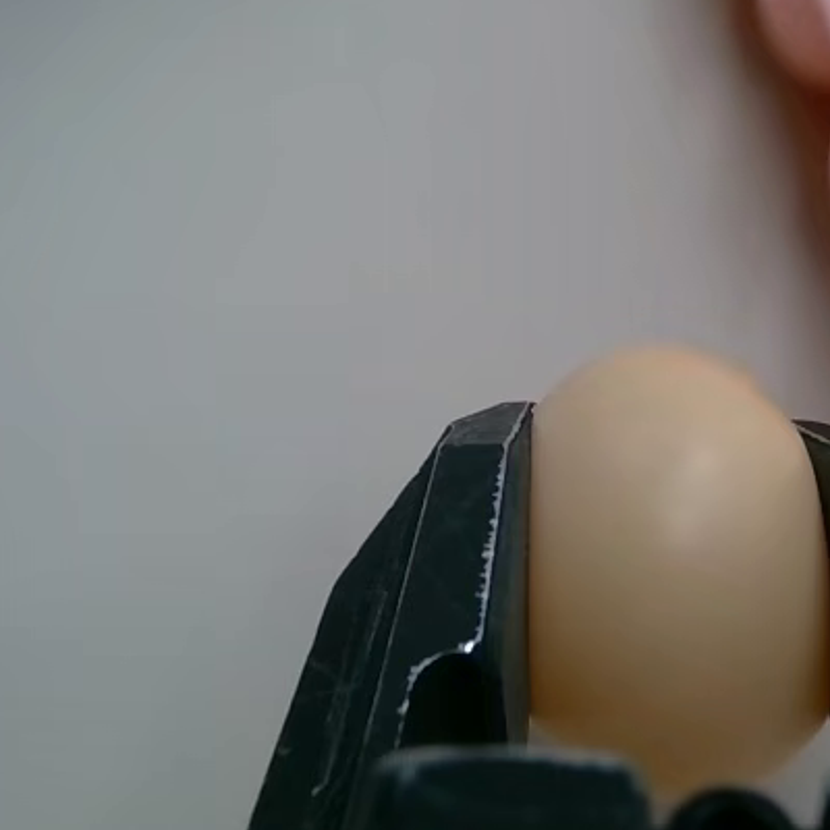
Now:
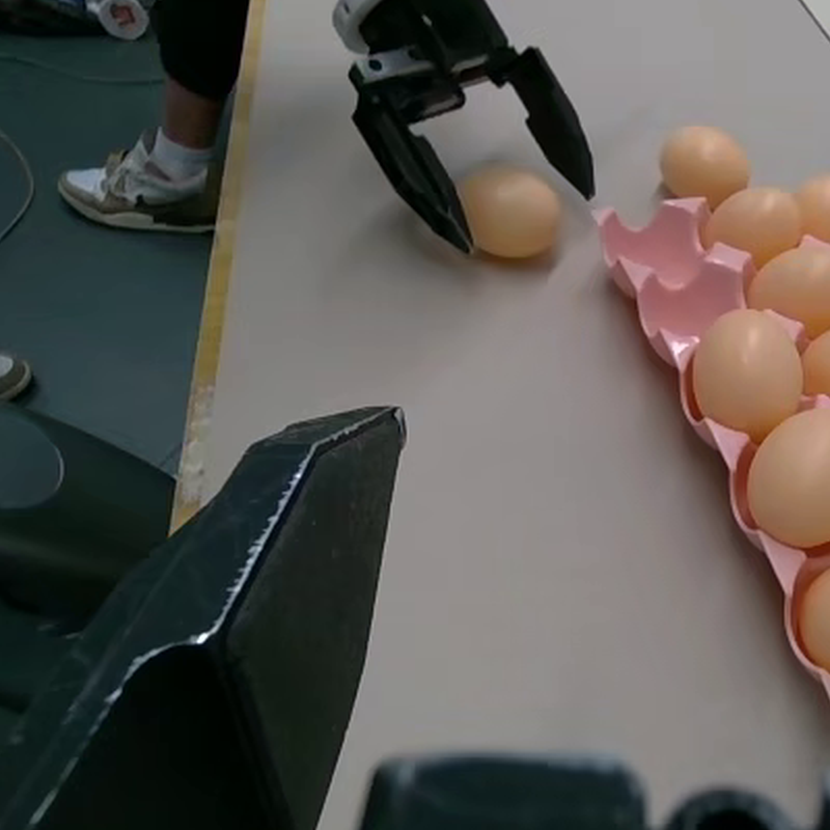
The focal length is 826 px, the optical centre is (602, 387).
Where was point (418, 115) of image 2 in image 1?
out of view
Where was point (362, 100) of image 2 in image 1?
out of view
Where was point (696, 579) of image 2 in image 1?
hidden
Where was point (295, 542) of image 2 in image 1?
on the gripper
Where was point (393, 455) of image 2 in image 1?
on the gripper
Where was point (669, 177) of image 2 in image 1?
out of view
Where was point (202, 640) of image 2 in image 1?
on the gripper
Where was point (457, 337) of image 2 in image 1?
out of view
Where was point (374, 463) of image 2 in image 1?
on the gripper
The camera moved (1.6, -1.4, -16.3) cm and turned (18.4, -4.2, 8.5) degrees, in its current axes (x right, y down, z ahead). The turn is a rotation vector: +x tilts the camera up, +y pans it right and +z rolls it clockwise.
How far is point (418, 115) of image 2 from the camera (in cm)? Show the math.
Same point in image 1: out of view, so can't triangulate
Depth by eye ≈ 36.3 cm
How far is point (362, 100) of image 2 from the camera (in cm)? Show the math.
Same point in image 1: out of view, so can't triangulate
Depth by eye ≈ 33.7 cm
